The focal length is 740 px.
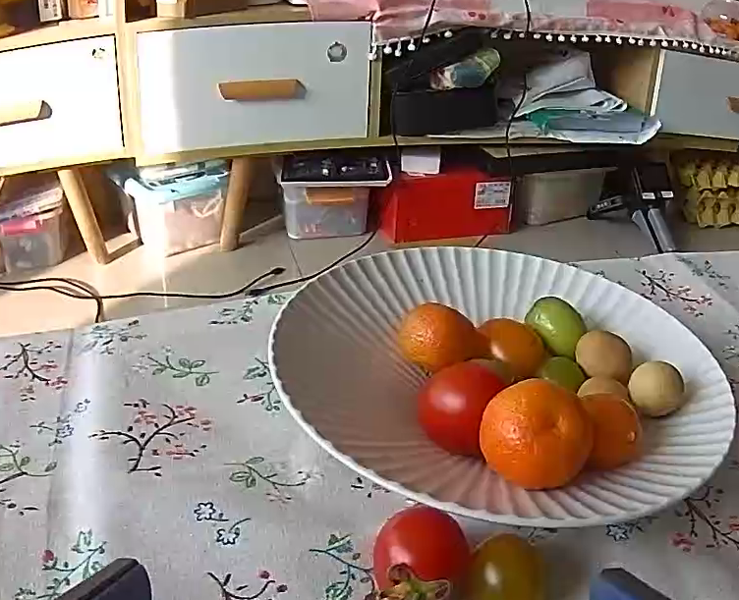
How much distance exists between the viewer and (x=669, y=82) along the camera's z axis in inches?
48.18

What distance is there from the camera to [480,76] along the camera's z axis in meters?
1.11

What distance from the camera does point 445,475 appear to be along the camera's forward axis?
10.49 inches

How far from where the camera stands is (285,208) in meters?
1.24

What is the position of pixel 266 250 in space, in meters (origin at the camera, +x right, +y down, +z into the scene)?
(-0.171, -0.084, 1.224)

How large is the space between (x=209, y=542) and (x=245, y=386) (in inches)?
4.03

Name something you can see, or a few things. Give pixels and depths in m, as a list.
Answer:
- white ribbed plate (334,361): 0.322 m
- yellow-green tomato (508,574): 0.232 m
- floral tablecloth (0,479): 0.282 m
- red tomato (459,406): 0.285 m

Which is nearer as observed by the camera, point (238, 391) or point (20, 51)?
point (238, 391)

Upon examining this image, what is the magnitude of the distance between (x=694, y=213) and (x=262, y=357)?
1.28m

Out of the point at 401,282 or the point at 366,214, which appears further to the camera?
the point at 366,214

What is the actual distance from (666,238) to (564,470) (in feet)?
3.72

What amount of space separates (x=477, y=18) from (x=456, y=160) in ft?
0.85

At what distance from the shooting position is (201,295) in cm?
108.6

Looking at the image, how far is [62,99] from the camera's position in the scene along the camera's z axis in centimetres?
99.7

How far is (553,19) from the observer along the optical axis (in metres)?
1.14

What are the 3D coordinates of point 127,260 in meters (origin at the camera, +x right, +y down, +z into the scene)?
(-0.404, -0.073, 1.185)

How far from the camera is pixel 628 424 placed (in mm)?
272

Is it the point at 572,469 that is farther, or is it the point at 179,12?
the point at 179,12
